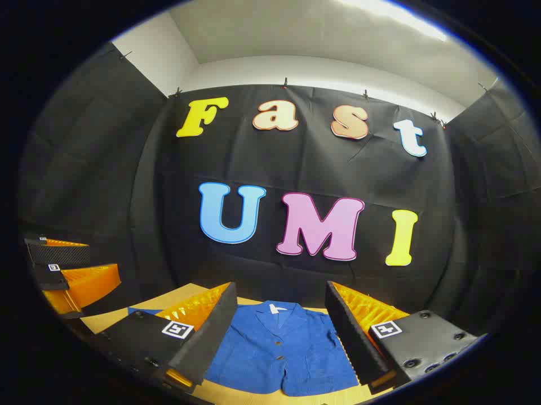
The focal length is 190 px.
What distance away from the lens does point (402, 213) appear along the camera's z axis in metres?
0.672

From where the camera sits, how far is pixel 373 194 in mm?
706

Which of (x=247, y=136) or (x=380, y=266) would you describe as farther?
(x=247, y=136)

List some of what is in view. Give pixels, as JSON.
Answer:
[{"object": "jacket", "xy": [279, 349]}]

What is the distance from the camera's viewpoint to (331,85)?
2.758 feet

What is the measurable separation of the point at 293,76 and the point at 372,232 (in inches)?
44.49

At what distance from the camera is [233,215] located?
2.606 ft

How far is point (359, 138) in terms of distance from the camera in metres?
0.753

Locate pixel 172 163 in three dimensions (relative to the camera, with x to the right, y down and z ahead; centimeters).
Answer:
(-54.1, -24.1, 86.5)

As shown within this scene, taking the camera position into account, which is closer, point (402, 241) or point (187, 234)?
point (402, 241)

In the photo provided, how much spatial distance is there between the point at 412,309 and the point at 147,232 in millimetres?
1542

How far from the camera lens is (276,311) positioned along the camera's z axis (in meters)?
0.652

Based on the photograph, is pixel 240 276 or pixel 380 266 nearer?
pixel 380 266

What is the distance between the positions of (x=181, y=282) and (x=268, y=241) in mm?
611

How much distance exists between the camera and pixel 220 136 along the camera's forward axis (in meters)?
0.845

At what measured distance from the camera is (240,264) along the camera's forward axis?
30.92 inches

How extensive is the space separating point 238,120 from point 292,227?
0.666 metres

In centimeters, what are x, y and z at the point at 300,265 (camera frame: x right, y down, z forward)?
(12.7, 31.4, 73.5)
